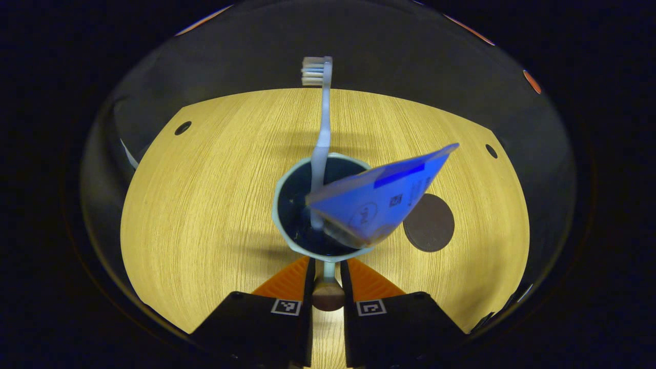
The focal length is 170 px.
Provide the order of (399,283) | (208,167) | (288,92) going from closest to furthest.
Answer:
(399,283) < (208,167) < (288,92)

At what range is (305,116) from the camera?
32.5cm

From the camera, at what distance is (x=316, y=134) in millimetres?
300

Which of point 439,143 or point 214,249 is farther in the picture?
point 439,143

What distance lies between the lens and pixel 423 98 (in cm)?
33.8

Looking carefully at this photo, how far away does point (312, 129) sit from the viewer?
12.06 inches

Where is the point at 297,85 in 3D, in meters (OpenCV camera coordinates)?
(-0.079, -0.309, 0.352)

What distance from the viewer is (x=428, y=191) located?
24.6 centimetres

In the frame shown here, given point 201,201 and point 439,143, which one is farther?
point 439,143

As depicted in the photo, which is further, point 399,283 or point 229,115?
point 229,115

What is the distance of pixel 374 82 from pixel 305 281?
0.459m

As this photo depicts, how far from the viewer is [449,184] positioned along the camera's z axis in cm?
26.0

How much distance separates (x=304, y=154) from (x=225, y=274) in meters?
0.252

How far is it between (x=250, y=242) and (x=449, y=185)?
14.34 inches

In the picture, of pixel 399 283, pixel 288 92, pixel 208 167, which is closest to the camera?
pixel 399 283

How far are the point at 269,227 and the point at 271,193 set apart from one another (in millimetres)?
59

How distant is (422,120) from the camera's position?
1.110 ft

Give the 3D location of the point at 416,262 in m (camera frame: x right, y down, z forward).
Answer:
(0.130, 0.123, 0.190)

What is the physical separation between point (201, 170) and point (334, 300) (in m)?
0.322

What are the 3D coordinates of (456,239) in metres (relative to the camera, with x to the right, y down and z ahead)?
(0.222, 0.100, 0.203)

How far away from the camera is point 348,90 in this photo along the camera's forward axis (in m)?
0.370

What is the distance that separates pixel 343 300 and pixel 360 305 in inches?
0.90

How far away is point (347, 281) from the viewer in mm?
101
